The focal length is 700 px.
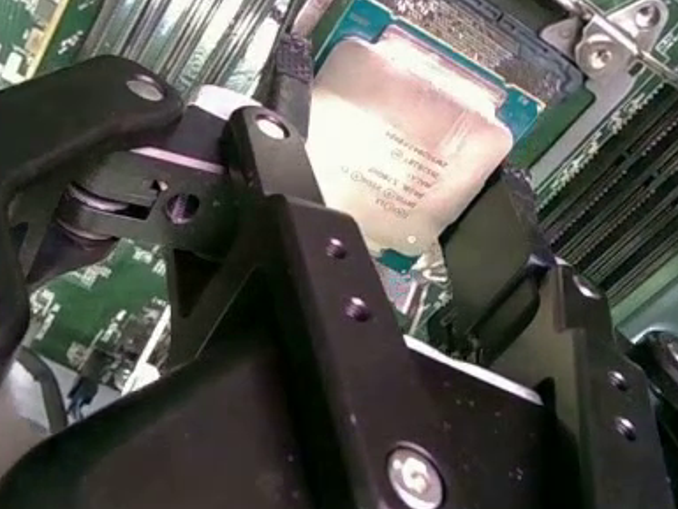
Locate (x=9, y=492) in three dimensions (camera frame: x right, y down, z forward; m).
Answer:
(-0.026, 0.019, 0.056)

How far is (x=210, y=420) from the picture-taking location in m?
0.066

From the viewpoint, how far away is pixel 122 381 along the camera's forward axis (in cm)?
23.5

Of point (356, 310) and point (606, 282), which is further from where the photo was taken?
point (606, 282)

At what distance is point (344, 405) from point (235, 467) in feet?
0.036

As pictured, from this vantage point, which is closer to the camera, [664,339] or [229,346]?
[229,346]

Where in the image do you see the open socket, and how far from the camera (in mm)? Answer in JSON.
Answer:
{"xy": [490, 2], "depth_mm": 153}

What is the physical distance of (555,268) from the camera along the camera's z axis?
0.405ft

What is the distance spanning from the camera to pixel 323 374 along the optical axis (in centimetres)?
6.9

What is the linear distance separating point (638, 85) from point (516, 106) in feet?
0.123

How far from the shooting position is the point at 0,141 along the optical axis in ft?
0.258

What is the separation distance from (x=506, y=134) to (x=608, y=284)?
0.079m

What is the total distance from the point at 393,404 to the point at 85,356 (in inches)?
7.24

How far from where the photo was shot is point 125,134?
0.094 metres

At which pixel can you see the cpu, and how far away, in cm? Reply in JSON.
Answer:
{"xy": [409, 132], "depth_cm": 14.1}

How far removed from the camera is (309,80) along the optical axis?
13.1cm

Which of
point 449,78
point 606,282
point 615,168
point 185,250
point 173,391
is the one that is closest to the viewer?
point 173,391

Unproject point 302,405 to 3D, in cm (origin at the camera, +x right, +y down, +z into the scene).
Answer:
(-0.4, 1.5, 7.1)

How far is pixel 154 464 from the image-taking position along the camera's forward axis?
6.0 cm
